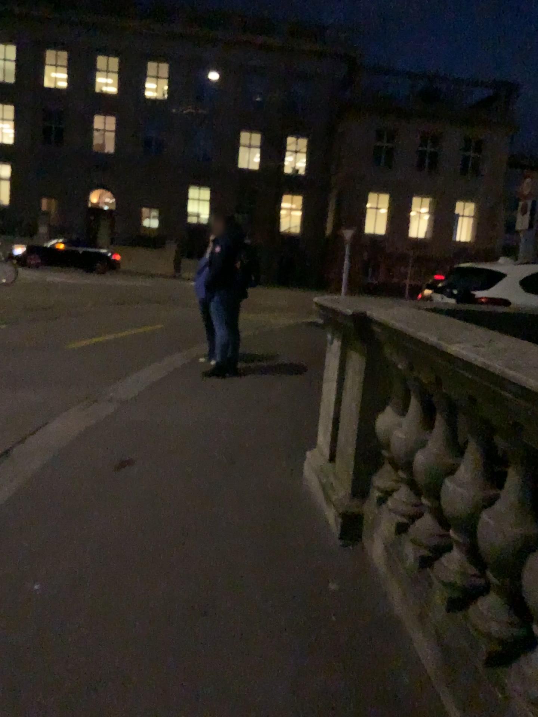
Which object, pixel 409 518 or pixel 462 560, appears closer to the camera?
pixel 462 560

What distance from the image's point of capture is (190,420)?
15.2 feet

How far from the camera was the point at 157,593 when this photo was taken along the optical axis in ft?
7.41

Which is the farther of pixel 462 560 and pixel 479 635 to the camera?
pixel 462 560

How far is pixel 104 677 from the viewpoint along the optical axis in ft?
5.92

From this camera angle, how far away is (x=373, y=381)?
2.61 meters

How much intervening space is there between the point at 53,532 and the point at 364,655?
4.83 ft

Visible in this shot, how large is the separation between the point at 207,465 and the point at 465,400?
81.5 inches

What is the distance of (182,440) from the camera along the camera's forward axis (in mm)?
4105

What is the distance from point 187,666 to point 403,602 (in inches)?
30.7

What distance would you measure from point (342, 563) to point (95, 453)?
5.96 ft

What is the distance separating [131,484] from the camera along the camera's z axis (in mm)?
3258

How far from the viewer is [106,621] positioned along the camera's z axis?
6.78ft

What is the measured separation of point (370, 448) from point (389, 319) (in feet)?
2.22

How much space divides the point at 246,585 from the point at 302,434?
2.10m

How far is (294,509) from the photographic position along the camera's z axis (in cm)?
307

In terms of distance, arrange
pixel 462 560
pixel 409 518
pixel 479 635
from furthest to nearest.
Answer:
pixel 409 518, pixel 462 560, pixel 479 635

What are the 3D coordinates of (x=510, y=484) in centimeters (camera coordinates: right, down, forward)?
(65, 36, 162)

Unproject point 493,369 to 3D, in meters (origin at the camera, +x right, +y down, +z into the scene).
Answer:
(0.57, 0.05, 1.51)

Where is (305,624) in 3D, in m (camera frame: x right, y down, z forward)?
(0.13, 0.97, 2.13)

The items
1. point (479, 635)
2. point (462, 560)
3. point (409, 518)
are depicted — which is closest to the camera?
point (479, 635)

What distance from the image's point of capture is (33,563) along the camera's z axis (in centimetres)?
243

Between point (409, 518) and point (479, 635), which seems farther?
point (409, 518)
